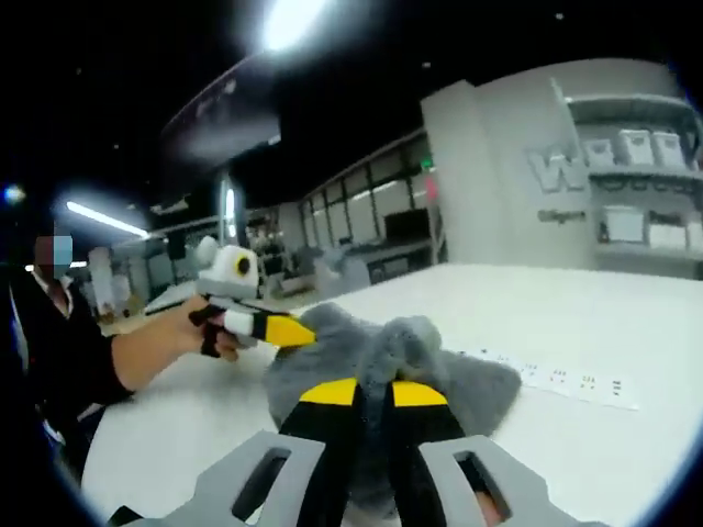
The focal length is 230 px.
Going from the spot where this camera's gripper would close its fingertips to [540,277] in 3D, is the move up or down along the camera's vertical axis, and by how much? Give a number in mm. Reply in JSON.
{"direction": "up", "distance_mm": 47}

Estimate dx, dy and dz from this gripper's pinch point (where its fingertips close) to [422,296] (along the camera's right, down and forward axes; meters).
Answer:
(0.133, 0.003, 0.460)

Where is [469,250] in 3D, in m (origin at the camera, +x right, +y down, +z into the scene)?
(1.123, -0.255, 2.354)

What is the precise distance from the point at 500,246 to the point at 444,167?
1.063m

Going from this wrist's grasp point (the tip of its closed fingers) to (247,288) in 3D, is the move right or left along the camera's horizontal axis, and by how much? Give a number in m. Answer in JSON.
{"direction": "left", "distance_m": 0.155}

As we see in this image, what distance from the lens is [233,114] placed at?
0.427 meters

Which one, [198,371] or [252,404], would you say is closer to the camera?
[252,404]

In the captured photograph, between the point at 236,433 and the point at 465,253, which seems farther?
the point at 465,253

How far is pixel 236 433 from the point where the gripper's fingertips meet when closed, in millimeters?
204

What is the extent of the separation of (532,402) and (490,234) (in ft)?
7.639

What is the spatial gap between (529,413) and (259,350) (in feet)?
1.432

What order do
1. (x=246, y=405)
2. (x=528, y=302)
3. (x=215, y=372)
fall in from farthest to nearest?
(x=528, y=302) → (x=215, y=372) → (x=246, y=405)

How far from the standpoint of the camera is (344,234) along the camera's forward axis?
5237 millimetres

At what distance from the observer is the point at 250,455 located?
4.6cm

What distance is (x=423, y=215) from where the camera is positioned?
10.585ft

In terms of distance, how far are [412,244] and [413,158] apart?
1.784 m

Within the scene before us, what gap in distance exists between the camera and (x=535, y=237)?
187.0cm

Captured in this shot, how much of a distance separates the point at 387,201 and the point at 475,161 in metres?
2.150

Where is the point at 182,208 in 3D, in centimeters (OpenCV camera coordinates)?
(-398.7, -144.3, 373.8)

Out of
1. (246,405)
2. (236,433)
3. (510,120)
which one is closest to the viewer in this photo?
(236,433)

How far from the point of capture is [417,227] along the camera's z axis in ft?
10.995

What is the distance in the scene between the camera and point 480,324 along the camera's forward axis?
0.370m

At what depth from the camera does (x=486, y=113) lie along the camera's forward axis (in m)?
1.843

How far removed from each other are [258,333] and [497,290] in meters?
0.542

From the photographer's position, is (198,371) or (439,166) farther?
(439,166)

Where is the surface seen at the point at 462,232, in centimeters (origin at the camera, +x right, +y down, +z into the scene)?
(105.5, -46.1, 236.5)

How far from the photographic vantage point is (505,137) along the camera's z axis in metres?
1.791
